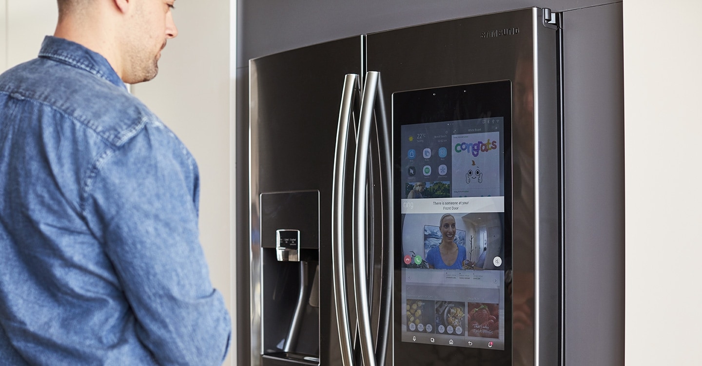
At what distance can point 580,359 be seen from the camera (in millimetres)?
1444

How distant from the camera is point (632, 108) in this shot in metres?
1.35

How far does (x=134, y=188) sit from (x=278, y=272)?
3.85 feet

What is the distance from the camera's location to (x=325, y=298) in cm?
174

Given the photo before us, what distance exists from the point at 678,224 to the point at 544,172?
0.90 feet

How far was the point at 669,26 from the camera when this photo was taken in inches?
51.6

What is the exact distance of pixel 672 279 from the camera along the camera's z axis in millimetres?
1297

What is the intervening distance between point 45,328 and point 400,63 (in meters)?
1.04

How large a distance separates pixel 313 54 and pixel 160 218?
1.08 metres

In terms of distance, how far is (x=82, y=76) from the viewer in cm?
85

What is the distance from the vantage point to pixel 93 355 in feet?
2.61

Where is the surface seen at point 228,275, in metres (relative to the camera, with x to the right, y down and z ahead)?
(-0.38, 0.29, 2.07)

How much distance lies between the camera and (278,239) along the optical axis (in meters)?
1.86

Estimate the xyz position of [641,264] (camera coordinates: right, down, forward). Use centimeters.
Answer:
(58, 16, 133)

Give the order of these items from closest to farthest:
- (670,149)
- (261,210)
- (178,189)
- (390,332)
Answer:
(178,189) → (670,149) → (390,332) → (261,210)

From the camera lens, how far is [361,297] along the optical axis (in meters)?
1.58

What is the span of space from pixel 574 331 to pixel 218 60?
1333 mm

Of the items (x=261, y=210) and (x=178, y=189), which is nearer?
(x=178, y=189)

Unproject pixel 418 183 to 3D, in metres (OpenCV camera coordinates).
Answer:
(0.16, 0.00, 1.55)

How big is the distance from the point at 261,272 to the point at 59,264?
1.13m

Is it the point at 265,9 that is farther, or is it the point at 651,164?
the point at 265,9

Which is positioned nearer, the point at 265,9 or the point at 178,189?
the point at 178,189

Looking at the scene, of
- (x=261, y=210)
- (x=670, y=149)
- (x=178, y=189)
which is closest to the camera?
(x=178, y=189)
